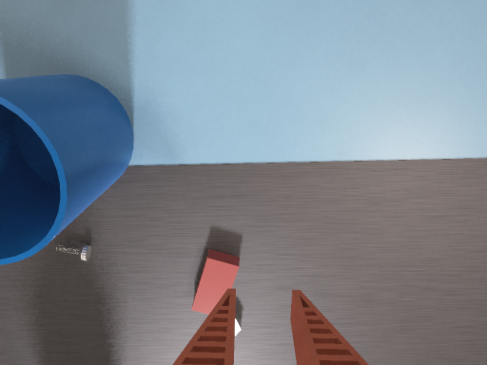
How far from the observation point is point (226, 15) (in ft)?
0.81

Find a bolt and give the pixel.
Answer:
(77, 251)

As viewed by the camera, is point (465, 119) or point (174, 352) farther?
point (174, 352)

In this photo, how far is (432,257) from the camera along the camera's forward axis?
301mm

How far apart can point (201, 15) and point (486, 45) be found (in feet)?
0.62

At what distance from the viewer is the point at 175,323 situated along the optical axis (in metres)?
0.32

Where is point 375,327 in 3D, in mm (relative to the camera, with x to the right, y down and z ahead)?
(113, 123, 322)

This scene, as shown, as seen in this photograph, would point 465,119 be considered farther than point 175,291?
No

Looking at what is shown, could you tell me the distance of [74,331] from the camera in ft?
1.07

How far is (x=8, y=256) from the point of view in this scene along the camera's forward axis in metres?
0.19

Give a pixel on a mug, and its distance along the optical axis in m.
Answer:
(76, 148), 0.186 m

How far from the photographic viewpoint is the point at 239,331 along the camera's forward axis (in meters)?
0.33

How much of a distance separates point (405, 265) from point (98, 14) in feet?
0.96

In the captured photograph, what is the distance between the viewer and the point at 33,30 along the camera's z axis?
0.25m

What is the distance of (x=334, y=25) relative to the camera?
0.817 ft

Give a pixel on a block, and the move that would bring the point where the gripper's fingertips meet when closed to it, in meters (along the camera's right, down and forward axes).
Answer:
(215,281), offset (-0.031, 0.022, 0.126)

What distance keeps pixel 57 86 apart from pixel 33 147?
84 millimetres

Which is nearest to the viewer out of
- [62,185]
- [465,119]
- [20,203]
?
[62,185]

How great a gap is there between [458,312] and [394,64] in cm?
21.3

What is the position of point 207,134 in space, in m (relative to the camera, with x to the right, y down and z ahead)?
(-0.026, -0.035, 0.273)
